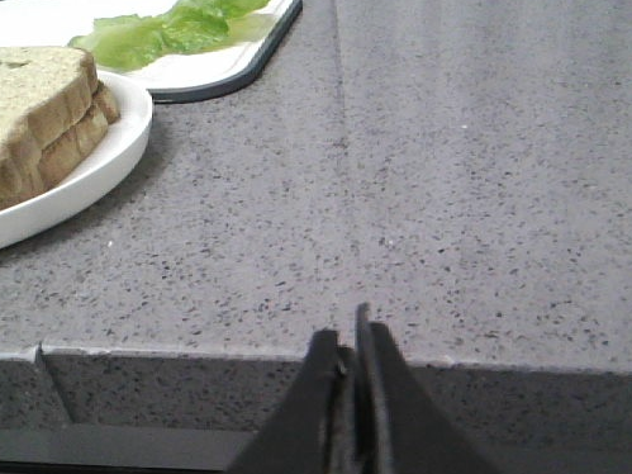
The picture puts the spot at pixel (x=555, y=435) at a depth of 7.8in.
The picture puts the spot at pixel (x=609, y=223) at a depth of 9.5in.
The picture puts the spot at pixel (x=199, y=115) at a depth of 14.3in.
